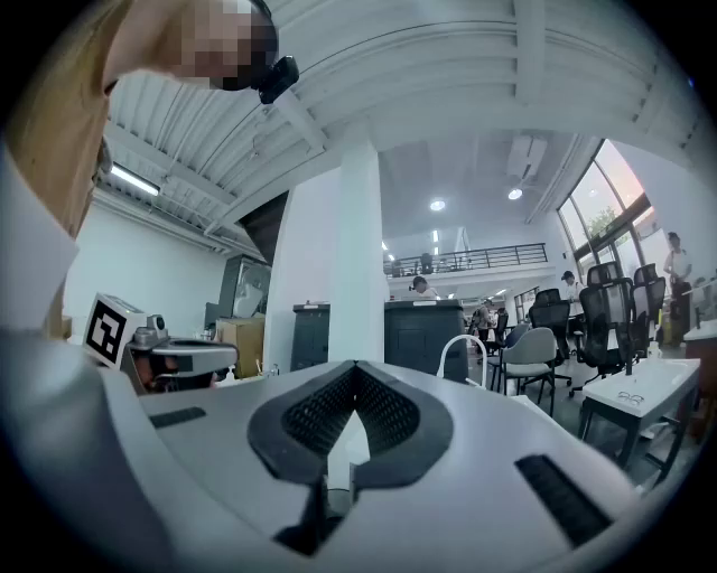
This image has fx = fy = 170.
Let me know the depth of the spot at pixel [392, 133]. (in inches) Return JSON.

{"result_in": 44.2}

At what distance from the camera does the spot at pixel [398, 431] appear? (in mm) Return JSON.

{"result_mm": 64}

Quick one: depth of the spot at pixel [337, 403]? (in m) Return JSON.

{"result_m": 0.085}

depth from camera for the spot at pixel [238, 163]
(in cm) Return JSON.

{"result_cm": 156.1}

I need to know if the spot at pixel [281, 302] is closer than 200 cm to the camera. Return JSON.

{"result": true}

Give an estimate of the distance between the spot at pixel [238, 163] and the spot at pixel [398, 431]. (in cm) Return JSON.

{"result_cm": 260.0}

